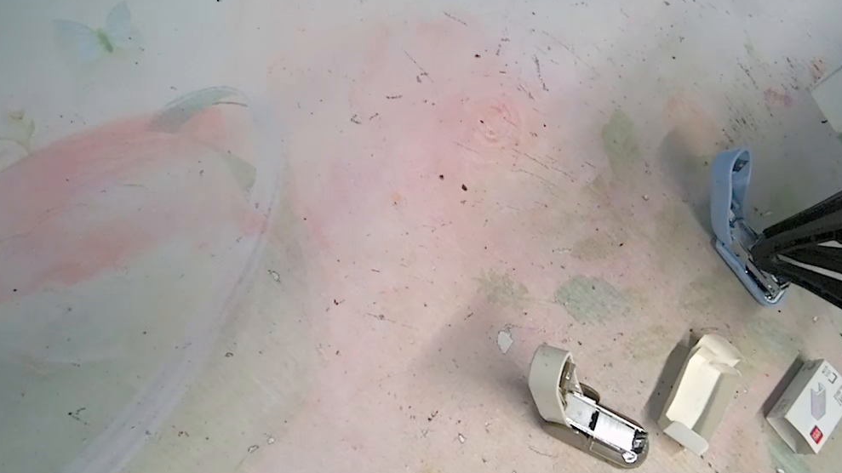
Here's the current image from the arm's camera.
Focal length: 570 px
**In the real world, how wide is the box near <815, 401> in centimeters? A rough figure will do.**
4

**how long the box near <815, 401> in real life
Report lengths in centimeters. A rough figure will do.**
6

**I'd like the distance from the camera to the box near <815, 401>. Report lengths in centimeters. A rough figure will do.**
37

